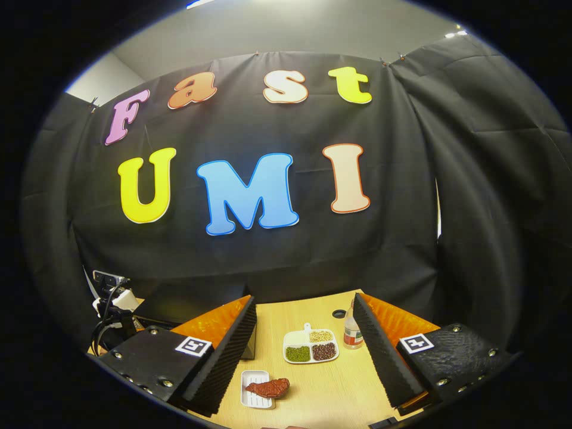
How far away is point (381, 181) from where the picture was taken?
674 mm

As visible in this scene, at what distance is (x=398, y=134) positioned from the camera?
2.080 ft

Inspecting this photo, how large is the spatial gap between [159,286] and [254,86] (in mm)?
1026

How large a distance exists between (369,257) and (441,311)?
1.621ft

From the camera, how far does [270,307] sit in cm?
66.6

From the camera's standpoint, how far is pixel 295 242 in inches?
26.76

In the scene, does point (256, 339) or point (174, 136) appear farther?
point (174, 136)

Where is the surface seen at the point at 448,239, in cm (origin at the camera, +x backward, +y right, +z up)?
(-54.1, 63.4, -10.7)

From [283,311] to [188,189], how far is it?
62.1 centimetres

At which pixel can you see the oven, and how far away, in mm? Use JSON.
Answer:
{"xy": [199, 298], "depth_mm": 648}

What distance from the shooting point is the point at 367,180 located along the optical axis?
67.3 centimetres

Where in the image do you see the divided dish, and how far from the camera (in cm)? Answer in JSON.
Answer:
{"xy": [310, 345], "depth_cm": 41.4}

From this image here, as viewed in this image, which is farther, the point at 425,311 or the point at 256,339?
the point at 425,311

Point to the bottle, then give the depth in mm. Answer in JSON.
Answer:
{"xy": [353, 333], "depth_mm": 362}

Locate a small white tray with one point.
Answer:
(254, 376)

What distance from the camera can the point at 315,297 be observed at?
700 millimetres

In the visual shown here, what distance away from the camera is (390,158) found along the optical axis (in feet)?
2.161

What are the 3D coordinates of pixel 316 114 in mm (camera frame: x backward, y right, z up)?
(-642, 108, 441)

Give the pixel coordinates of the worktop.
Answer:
(330,382)

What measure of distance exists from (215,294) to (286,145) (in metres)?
0.608

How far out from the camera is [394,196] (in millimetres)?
667
